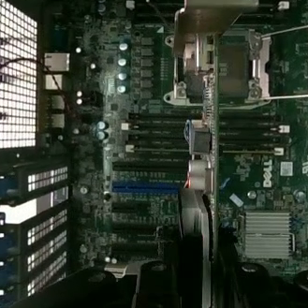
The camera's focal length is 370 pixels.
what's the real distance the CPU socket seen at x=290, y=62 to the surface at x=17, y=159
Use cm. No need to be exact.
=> 26
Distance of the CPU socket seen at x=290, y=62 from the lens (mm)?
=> 340
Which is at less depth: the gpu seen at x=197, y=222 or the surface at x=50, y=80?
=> gpu seen at x=197, y=222
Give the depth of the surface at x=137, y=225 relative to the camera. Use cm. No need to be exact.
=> 37
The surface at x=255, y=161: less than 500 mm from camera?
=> yes
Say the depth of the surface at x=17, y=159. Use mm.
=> 299
